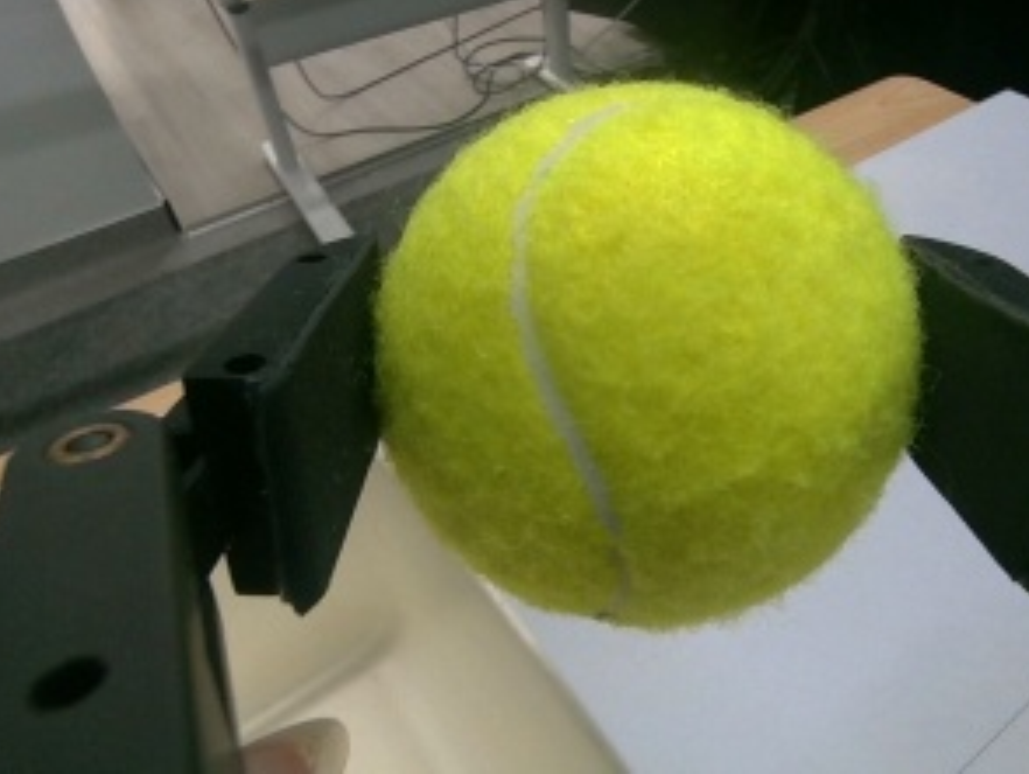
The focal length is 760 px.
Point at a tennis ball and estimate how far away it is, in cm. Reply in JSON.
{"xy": [642, 344], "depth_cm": 7.8}
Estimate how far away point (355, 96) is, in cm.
210.5
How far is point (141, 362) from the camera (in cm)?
137.9
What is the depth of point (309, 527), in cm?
8.1
